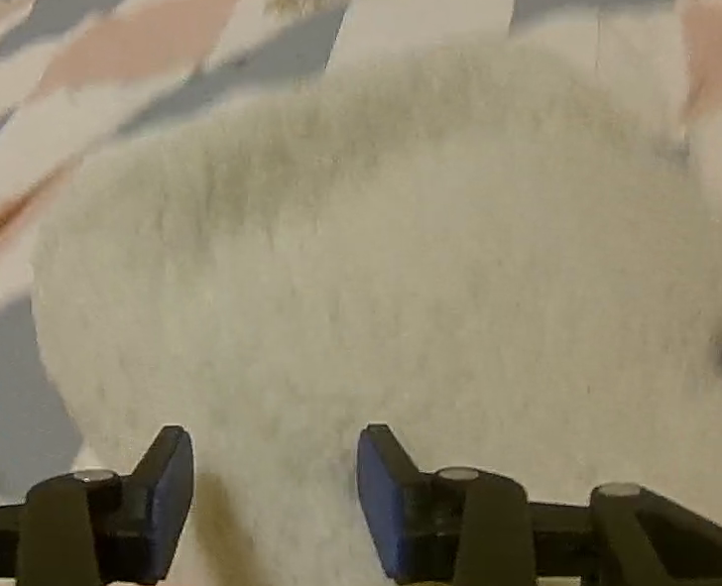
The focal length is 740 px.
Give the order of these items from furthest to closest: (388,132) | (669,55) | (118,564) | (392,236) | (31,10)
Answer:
(31,10) → (669,55) → (388,132) → (392,236) → (118,564)

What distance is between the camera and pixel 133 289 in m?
0.209

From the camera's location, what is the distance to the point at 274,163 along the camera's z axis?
0.235m

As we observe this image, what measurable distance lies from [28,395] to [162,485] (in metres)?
0.204

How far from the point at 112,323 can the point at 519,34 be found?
33.5 centimetres

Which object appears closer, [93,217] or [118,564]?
[118,564]

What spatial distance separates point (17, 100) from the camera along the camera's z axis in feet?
1.631

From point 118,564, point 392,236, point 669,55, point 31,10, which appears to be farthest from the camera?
point 31,10

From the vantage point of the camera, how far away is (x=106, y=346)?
0.660 feet

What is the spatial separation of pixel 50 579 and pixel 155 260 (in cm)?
15.1

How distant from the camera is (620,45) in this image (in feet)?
1.375

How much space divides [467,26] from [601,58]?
9.9 centimetres

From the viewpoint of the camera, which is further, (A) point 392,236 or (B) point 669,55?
(B) point 669,55

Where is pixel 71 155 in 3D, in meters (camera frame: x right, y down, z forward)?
(-0.179, -0.086, 0.429)

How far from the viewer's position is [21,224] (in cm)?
38.2

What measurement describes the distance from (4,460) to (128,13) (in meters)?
0.443

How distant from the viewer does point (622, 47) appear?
42.0 centimetres

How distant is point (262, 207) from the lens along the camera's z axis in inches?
8.95

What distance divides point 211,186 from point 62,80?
347 mm

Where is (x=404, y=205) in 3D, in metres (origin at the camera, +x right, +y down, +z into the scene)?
(0.013, -0.027, 0.226)

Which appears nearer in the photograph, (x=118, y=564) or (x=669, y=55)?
(x=118, y=564)

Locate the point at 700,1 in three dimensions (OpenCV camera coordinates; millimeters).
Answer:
(250, -204, 462)

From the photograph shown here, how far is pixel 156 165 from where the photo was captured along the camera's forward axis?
9.01 inches
